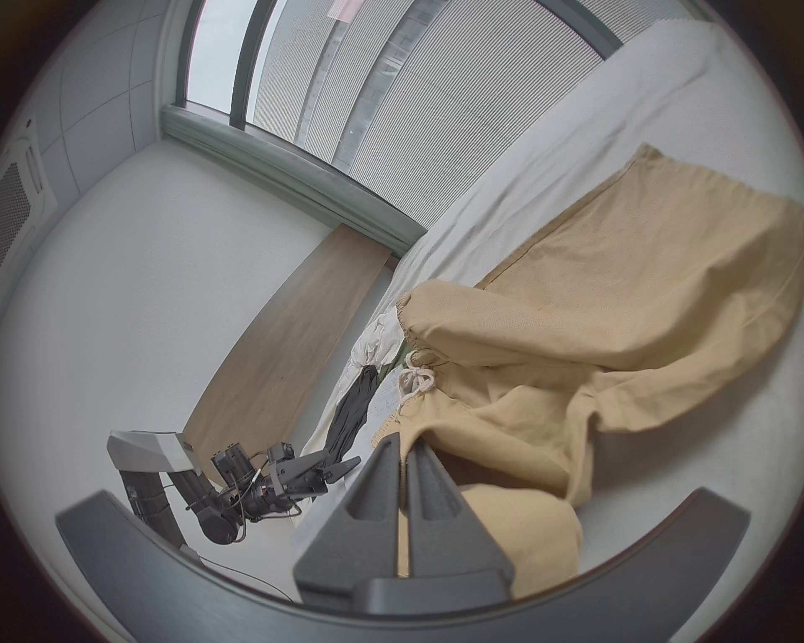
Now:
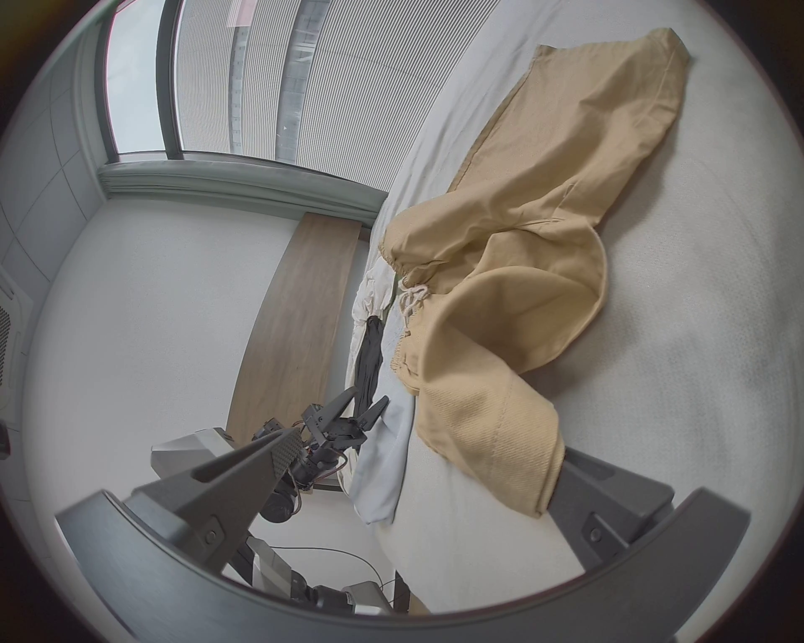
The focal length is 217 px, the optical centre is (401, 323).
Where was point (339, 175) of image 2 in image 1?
[385, 198]
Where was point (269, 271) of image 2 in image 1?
[287, 269]
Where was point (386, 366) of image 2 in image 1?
[366, 433]
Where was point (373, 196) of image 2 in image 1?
[411, 229]
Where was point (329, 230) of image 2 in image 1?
[359, 248]
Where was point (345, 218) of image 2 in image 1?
[377, 242]
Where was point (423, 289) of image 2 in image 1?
[430, 378]
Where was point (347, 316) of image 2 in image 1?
[347, 345]
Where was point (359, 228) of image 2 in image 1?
[388, 256]
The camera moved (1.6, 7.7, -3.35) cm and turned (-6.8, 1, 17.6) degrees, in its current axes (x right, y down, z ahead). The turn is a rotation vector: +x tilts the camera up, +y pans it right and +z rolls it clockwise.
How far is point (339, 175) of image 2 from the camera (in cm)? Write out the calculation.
In image 1: (385, 198)
Lens distortion: too large to triangulate
Depth ≈ 117.0 cm
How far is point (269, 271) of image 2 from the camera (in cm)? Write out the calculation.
In image 1: (287, 269)
Lens distortion: too large to triangulate
Depth ≈ 107.9 cm
